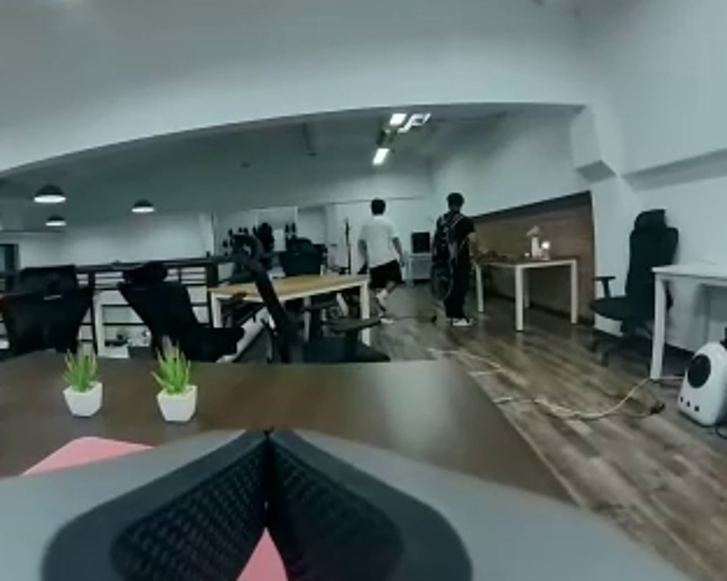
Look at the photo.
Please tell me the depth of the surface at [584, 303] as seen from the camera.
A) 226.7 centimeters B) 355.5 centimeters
B) 355.5 centimeters
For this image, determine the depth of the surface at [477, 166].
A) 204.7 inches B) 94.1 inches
A) 204.7 inches
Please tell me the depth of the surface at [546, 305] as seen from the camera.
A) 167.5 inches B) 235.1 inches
A) 167.5 inches
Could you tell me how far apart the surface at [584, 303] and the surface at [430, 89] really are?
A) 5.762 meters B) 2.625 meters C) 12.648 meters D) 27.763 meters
B) 2.625 meters
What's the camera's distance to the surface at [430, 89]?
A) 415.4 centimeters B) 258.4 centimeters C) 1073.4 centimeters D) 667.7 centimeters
B) 258.4 centimeters
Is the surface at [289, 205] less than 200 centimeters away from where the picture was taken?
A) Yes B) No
B) No
